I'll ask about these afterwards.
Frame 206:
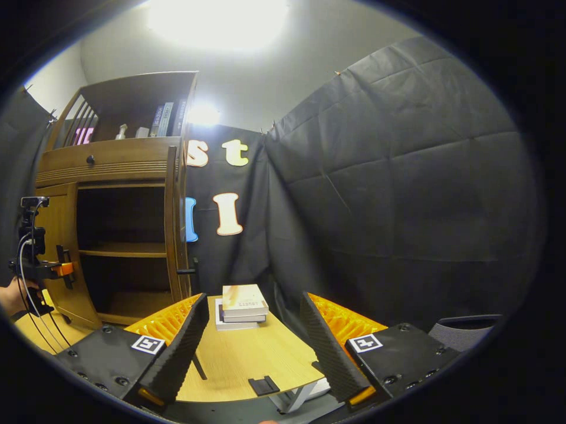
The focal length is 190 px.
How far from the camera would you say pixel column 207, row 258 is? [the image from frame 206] Around 111.9 centimetres
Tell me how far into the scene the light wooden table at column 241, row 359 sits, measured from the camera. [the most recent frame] Around 37.5 centimetres
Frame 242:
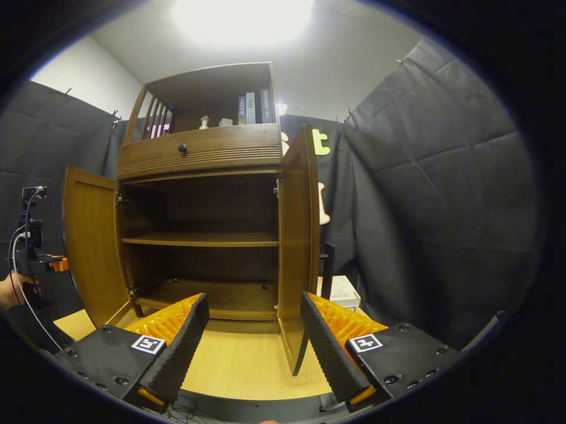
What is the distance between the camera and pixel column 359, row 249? Around 112.4 centimetres
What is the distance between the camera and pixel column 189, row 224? Around 78.1 centimetres
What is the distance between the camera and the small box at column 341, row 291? Around 65.8 centimetres
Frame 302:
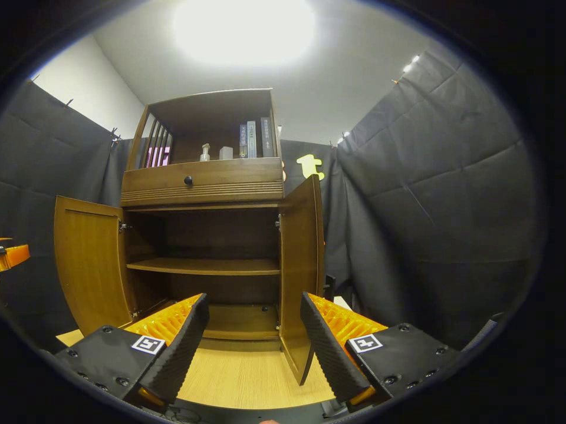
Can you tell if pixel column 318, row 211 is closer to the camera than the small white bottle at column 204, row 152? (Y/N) Y
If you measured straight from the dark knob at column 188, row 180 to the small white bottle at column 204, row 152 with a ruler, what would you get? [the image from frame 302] Around 33.7 centimetres
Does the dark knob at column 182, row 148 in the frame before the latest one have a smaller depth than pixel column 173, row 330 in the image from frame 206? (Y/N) N
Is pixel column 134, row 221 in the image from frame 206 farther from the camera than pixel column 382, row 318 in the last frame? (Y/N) N
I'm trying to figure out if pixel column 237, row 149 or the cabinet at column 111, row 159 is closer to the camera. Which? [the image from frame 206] The cabinet at column 111, row 159
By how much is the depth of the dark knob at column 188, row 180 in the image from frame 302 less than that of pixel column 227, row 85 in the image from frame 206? 81.3 centimetres
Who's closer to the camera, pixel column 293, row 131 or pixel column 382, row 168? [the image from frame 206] Pixel column 382, row 168
